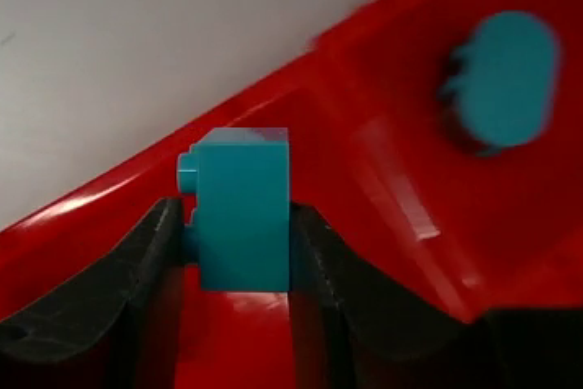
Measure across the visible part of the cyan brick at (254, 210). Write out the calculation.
True size ≈ 1.9 cm
Edge pixels: (193, 210), (289, 210)
Apparent size = 289 - 193 = 96 px
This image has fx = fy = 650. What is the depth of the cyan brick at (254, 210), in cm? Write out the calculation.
Distance = focal length * true size / apparent size = 650 * 1.9 / 96 = 12.9 cm
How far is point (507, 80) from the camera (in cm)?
27.5
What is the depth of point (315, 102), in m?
0.23
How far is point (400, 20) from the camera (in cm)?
23.2
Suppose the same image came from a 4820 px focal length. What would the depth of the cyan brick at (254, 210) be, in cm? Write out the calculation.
Distance = focal length * true size / apparent size = 4820 * 1.9 / 96 = 95.4 cm
